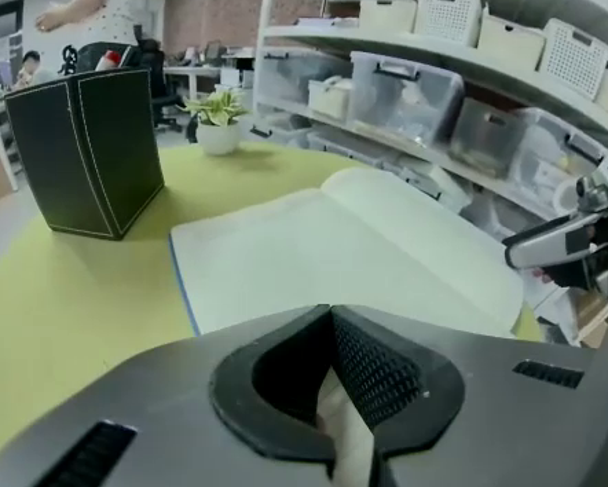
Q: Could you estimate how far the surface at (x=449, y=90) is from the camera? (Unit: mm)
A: 481 millimetres or so.
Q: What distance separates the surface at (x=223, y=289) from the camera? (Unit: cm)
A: 12.6 centimetres, roughly.
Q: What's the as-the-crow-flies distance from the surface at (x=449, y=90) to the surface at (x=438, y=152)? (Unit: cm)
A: Best guess: 24.8 centimetres.
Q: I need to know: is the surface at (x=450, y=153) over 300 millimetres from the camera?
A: yes
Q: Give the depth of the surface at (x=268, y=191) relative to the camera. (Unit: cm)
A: The surface at (x=268, y=191) sits about 21.9 centimetres away.
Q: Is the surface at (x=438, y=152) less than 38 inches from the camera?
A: yes
